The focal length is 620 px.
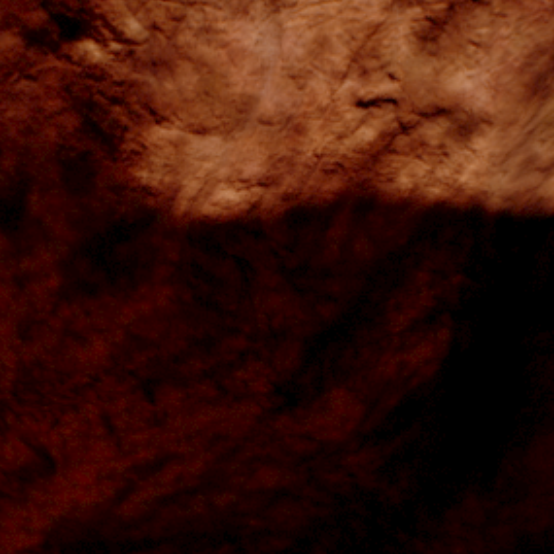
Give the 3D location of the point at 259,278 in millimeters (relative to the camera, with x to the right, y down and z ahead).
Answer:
(-39, 14, 1295)

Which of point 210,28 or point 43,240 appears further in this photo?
point 43,240

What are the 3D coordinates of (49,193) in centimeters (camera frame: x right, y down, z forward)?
(-43, -15, 120)

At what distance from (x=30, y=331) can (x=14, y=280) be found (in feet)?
0.42

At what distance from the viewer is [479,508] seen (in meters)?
1.63

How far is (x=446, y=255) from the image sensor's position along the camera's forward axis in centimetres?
140

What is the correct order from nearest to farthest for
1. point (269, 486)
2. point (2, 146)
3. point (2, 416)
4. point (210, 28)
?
point (210, 28), point (2, 146), point (2, 416), point (269, 486)

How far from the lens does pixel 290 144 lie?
1200 millimetres

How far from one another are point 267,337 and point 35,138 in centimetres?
59

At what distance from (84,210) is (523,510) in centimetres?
131

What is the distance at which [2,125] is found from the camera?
3.78 feet

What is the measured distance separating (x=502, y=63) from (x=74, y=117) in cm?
77

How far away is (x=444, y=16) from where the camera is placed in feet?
3.93

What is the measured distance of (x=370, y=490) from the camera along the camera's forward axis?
5.59 feet

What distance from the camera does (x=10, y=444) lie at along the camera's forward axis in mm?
1608

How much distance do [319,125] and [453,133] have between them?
0.88ft

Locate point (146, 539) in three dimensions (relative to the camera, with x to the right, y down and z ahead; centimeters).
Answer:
(-40, 81, 177)

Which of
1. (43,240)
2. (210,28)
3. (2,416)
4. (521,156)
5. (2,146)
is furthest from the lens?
(2,416)

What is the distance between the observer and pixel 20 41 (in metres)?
1.10

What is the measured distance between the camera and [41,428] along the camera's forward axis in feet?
5.06

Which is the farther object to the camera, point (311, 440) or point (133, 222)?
point (311, 440)

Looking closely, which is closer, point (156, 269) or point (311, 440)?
point (156, 269)

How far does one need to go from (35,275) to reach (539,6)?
1048mm
